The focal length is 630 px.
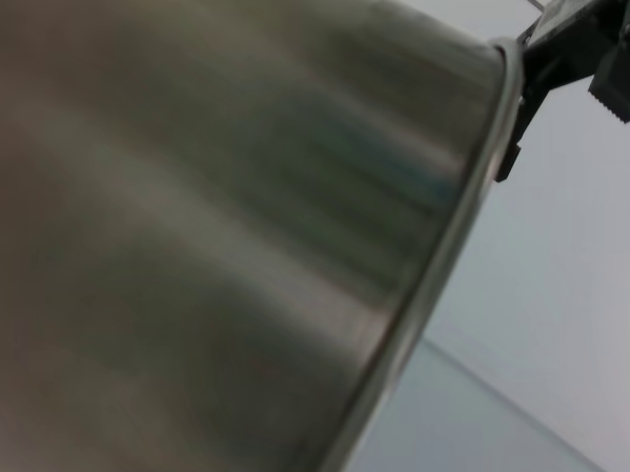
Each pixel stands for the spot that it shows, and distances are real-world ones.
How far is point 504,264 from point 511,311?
0.227 ft

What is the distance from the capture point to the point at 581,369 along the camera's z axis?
82.8cm

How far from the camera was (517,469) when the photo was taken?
0.777 metres

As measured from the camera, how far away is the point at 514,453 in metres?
0.794

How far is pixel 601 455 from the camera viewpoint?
865mm

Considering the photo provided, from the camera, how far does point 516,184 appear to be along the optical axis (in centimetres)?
75.1

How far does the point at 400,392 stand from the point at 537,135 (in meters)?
0.337

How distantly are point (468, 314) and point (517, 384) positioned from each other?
0.398ft

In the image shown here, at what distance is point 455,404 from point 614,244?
271 millimetres

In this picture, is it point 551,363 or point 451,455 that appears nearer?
point 451,455

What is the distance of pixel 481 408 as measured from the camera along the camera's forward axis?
0.822 meters

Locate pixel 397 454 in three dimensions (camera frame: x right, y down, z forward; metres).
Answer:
(0.087, 0.232, 0.678)

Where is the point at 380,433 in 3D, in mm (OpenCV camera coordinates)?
(70, 213, 687)

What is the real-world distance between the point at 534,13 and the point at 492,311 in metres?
0.368

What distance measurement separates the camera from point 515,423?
2.756ft

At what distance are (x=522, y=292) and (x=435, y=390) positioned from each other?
165mm

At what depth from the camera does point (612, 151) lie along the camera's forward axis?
706 mm

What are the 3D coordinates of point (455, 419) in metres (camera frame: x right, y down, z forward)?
(0.171, 0.224, 0.775)

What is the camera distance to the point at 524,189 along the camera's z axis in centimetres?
75.1

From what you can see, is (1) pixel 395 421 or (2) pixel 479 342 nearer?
(1) pixel 395 421
